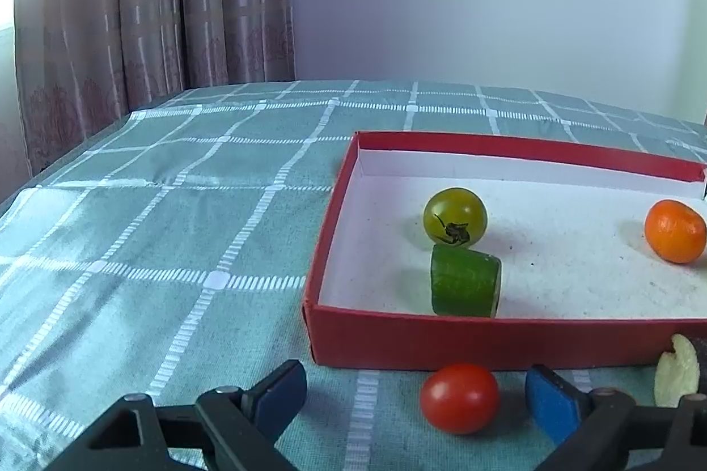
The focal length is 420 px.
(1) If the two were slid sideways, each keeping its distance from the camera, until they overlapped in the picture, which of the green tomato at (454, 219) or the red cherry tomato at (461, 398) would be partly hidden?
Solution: The green tomato.
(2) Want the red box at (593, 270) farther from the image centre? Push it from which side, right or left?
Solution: Left.
